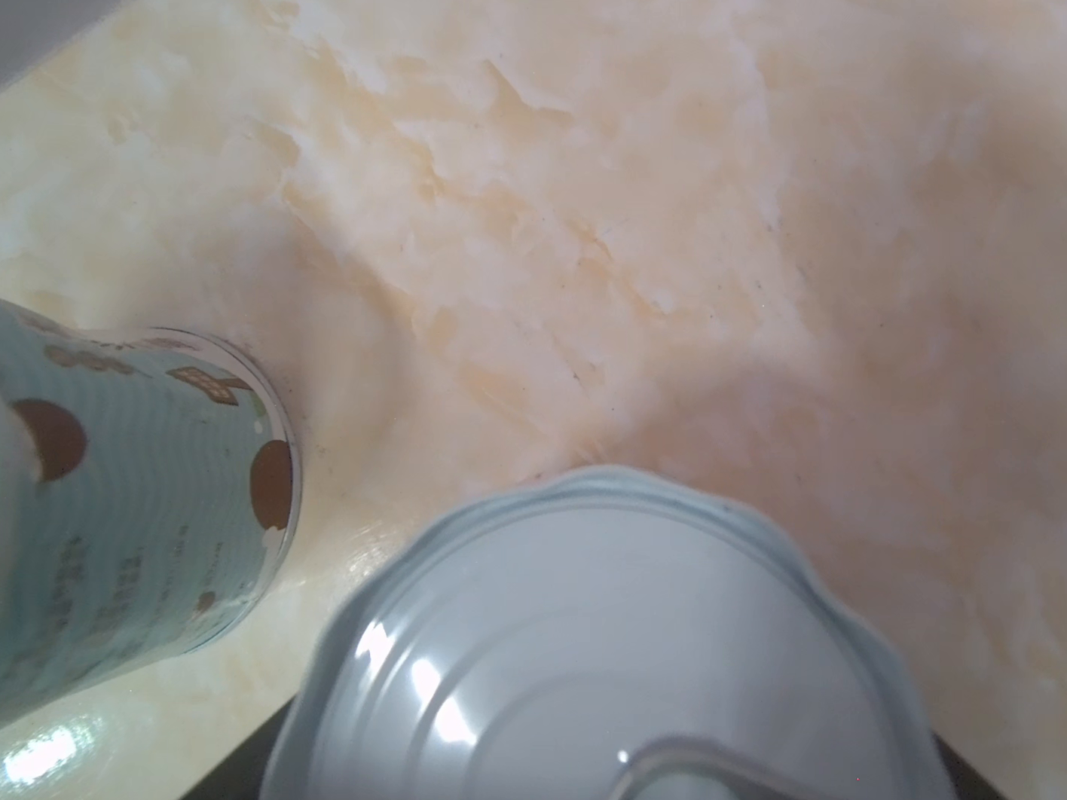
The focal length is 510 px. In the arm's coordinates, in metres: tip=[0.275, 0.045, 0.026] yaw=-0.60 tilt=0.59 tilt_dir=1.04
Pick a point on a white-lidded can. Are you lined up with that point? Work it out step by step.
White-lidded can: at (598, 671)
Spot straight below the gripper: (581, 688)
Offset right in the image ~ 0.005 m
Offset up in the image ~ 0.016 m
Image right, in the arm's axes = (cos(yaw), sin(yaw)) = (cos(-0.60), sin(-0.60)) = (0.825, -0.565)
Image up, in the arm's axes = (-sin(yaw), cos(yaw)) = (0.565, 0.825)
Move = offset right * image right + offset up * image up = 0.005 * (0.825, -0.565) + 0.016 * (0.565, 0.825) = (0.013, 0.010) m
New position = tip + move = (0.275, 0.045) + (0.013, 0.010) = (0.288, 0.055) m
Distance to move = sqrt(0.013**2 + 0.010**2) = 0.016 m
Lined up (within 0.02 m)? 0.016 < 0.02, so yes
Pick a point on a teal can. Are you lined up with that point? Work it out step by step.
Teal can: at (111, 514)
Spot straight below the gripper: (581, 688)
Offset right in the image ~ -0.069 m
Offset up in the image ~ 0.032 m
Image right, in the arm's axes = (cos(yaw), sin(yaw)) = (cos(-0.60), sin(-0.60)) = (0.825, -0.565)
Image up, in the arm's axes = (-sin(yaw), cos(yaw)) = (0.565, 0.825)
Move = offset right * image right + offset up * image up = -0.069 * (0.825, -0.565) + 0.032 * (0.565, 0.825) = (-0.039, 0.065) m
New position = tip + move = (0.275, 0.045) + (-0.039, 0.065) = (0.236, 0.110) m
Distance to move = sqrt((-0.039)**2 + 0.065**2) = 0.076 m
Lined up (within 0.02 m)? 0.076 >= 0.02, so no
